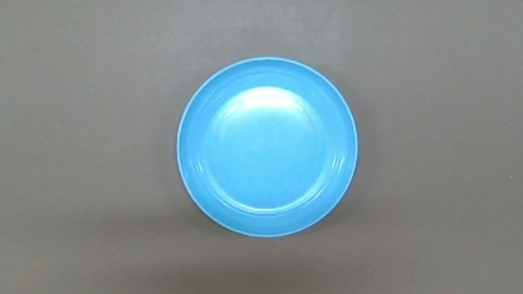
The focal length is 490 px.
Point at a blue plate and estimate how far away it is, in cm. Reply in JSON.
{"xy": [268, 145], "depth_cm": 55.1}
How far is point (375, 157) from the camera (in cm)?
55.4
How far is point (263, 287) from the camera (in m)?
0.577
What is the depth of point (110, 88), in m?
0.550
